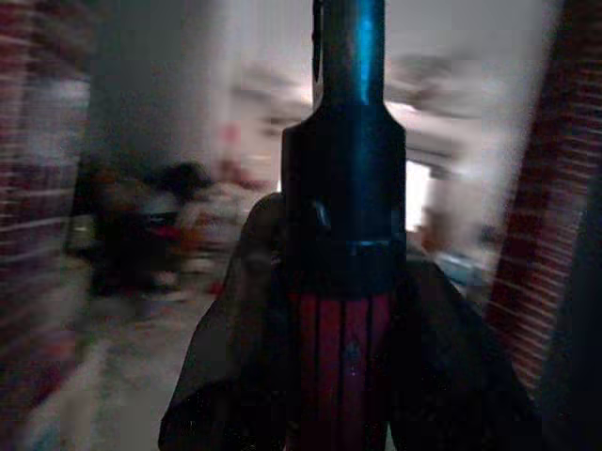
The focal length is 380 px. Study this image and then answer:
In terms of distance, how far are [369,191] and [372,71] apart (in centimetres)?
2.0

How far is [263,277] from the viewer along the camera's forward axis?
67 millimetres

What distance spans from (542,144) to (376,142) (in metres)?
0.837

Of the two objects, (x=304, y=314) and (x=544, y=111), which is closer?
(x=304, y=314)

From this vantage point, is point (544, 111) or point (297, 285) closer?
point (297, 285)

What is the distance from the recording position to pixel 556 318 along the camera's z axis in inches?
26.40

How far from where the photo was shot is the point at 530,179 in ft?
2.497

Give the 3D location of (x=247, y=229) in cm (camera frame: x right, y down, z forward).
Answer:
(-1.2, 0.1, 8.3)

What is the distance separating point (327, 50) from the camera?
61 mm

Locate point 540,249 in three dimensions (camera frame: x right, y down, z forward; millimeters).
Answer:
(437, 47, 707)

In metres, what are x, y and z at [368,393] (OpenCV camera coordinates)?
(0.011, 0.030, 0.067)

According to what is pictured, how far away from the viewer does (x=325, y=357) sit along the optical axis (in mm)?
67

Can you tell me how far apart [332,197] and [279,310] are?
0.021 m

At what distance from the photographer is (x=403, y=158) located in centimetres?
6.5

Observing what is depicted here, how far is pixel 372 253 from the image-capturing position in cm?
6.5

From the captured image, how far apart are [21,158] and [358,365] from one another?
60.7 cm

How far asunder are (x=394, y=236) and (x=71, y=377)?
1.094m

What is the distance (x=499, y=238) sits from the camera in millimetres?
810

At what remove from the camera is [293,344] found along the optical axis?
66 millimetres
